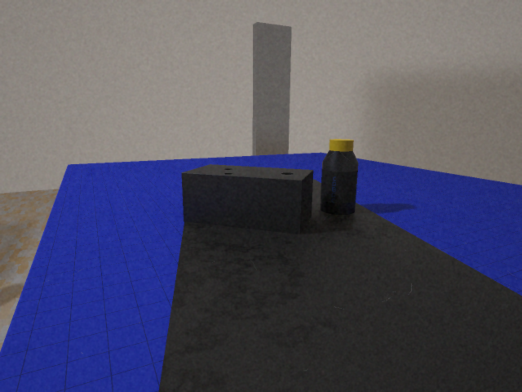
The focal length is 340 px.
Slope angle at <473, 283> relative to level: 0 degrees
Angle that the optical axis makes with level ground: 13 degrees
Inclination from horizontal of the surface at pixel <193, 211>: 90 degrees
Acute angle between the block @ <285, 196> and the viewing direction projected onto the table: 72 degrees
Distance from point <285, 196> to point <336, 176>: 9.8 cm
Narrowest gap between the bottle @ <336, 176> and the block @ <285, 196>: 2.4 cm
